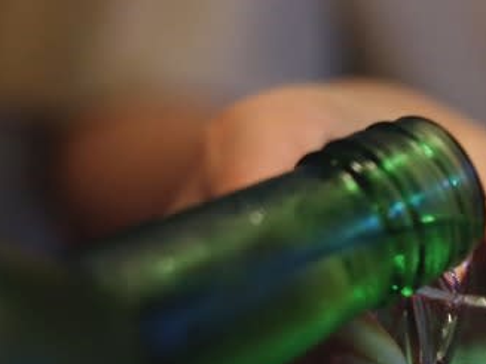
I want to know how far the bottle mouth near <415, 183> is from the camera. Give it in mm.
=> roughly 310 millimetres
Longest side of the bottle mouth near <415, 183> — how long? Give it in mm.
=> roughly 29 millimetres
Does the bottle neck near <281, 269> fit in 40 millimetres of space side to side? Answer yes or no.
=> yes
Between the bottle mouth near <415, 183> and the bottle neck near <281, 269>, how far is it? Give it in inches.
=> roughly 1.2 inches
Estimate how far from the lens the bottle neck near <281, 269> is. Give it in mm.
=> roughly 298 millimetres
